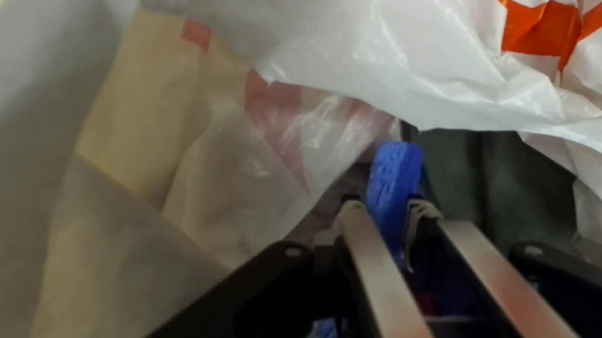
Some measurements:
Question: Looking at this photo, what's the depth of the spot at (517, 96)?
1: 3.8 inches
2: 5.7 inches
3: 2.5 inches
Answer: 2

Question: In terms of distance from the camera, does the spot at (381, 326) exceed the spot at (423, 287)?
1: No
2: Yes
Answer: 1

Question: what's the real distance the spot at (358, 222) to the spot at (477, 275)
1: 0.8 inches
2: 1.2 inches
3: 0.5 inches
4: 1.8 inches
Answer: 4

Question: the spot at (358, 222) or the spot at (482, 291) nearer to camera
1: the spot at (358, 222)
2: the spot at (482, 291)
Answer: 2

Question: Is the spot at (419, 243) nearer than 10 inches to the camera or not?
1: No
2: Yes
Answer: 2

